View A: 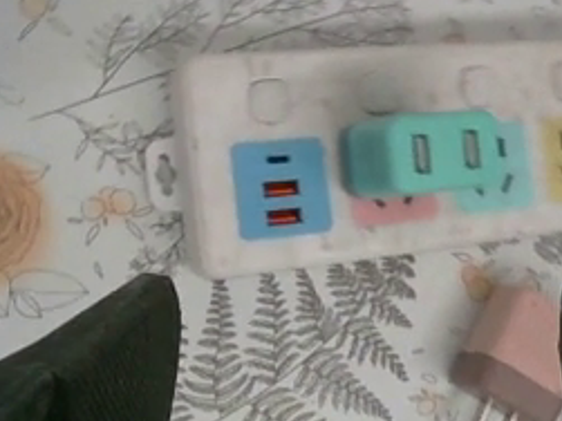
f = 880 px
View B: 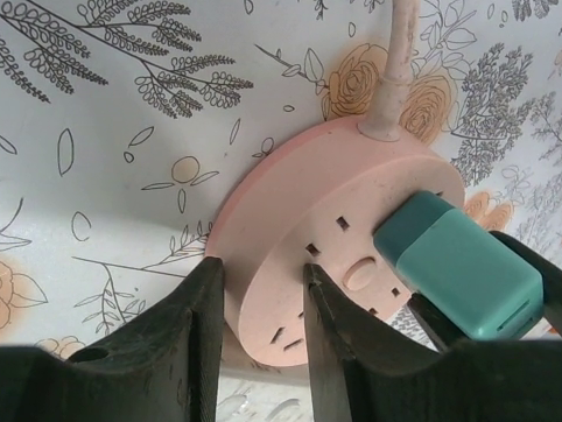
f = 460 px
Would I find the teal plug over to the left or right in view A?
right
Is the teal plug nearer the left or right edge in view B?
right
